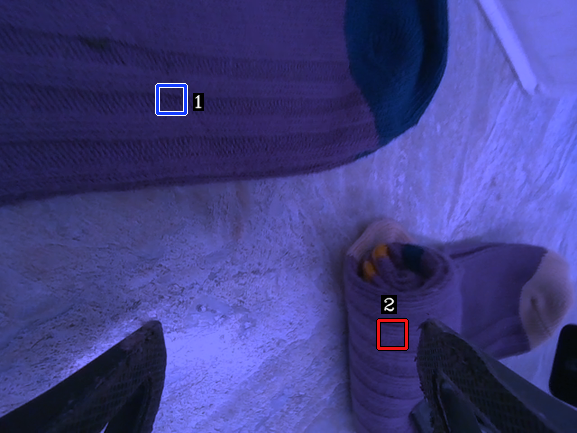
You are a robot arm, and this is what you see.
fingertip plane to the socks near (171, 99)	1 in
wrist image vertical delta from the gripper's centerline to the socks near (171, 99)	2 in up
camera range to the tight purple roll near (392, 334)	6 in
